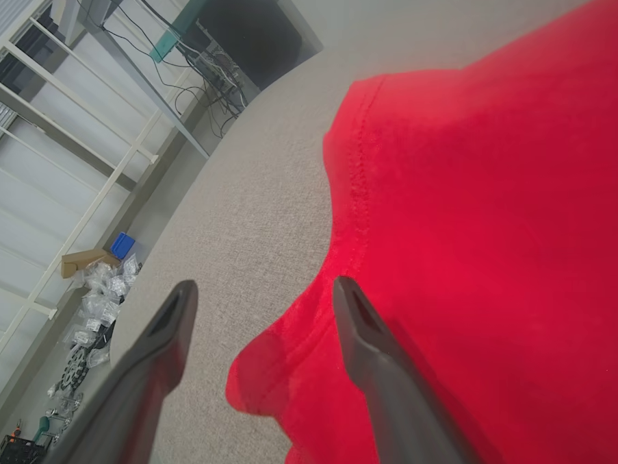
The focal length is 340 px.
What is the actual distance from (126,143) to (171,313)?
2.25 m

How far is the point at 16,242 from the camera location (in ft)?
5.27

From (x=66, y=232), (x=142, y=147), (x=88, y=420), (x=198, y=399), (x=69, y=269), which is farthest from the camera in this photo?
(x=142, y=147)

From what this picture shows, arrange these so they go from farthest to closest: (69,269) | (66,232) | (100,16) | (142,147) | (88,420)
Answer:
(142,147) → (66,232) → (69,269) → (100,16) → (88,420)

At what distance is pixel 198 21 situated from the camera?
1190 millimetres

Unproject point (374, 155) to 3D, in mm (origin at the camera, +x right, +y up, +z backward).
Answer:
(22, 26, -124)

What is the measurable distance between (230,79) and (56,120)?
1.16 metres

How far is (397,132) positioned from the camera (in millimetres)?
118

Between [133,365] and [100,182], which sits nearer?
[133,365]

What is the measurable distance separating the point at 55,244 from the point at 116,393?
2.17 metres

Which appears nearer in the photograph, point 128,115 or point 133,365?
point 133,365

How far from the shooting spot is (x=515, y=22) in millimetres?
244

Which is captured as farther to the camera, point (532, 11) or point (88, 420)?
point (532, 11)

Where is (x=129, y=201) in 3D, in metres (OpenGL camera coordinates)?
(-1.087, 0.191, -1.947)

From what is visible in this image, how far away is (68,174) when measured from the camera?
5.802 feet

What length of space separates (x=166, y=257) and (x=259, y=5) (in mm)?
1319

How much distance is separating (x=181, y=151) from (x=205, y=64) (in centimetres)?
98.3

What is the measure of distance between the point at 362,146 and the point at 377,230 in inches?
1.20

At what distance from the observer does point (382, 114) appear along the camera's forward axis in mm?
123

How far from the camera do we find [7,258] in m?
1.58

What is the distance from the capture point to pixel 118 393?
63 mm

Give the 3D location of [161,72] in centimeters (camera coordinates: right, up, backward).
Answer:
(-77.9, 84.6, -176.2)

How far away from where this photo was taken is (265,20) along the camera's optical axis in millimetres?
1381
